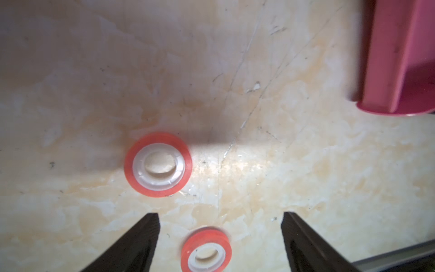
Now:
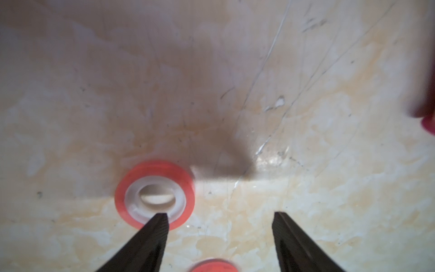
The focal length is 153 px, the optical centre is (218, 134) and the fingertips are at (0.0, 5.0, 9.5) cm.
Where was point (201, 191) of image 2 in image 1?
[197, 160]
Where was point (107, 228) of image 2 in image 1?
[112, 197]
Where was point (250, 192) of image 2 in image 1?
[237, 162]
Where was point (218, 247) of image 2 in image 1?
[210, 214]
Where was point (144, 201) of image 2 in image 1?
[148, 170]
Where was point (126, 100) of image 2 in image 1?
[138, 80]
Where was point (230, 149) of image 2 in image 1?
[220, 124]
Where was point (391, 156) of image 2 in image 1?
[340, 131]
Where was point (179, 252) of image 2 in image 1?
[176, 221]
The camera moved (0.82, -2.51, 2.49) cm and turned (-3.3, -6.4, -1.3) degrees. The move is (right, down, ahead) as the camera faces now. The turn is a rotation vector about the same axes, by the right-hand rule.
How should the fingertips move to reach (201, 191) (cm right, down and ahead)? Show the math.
Same point in image 1: (197, 160)
Lens distortion: small, but non-square pixels can throw off triangulation
Estimated depth ≈ 11.2 cm
Right of the camera ≈ -1.3 cm
Down from the camera ≈ 3.9 cm
Offset = (right, down, depth) - fingertips = (-1.3, 3.9, 11.2) - (0.0, 5.0, 9.5) = (-1.3, -1.1, 1.7) cm
Is that point where the fingertips would close? no
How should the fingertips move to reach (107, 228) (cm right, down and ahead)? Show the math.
Same point in image 1: (112, 197)
Lens distortion: small
Corrected for the turn = (112, 197) rotated by (3.3, 6.4, 1.3) degrees = (136, 181)
Disparity in y = 181 - 228 = -47 px
Pixels from centre = 181 - 134 = 47 px
Depth = (focal length · move down - pixels from centre · move ahead) / disparity = (153 · (-2.51) - 47 · 2.49) / (-47) = (-384.03 - 117.03) / (-47) = -501.06 / (-47) = 10.7 cm
Right of the camera ≈ -7.8 cm
Down from the camera ≈ 6.2 cm
Offset = (right, down, depth) - fingertips = (-7.8, 6.2, 10.7) - (0.0, 5.0, 9.5) = (-7.8, 1.2, 1.2) cm
Is that point where the fingertips would close? no
